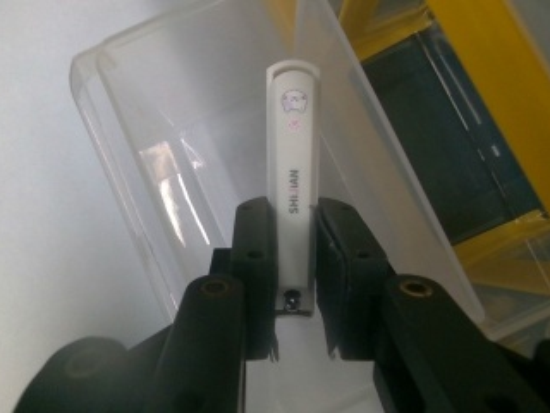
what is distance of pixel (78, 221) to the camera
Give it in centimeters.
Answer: 20.0 centimeters
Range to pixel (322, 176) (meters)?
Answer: 0.202 meters
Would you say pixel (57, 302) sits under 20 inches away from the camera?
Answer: yep
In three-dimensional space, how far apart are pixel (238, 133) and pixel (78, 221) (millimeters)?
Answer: 100 millimeters
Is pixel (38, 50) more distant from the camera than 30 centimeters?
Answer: nope
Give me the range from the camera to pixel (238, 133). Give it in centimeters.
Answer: 20.5 centimeters
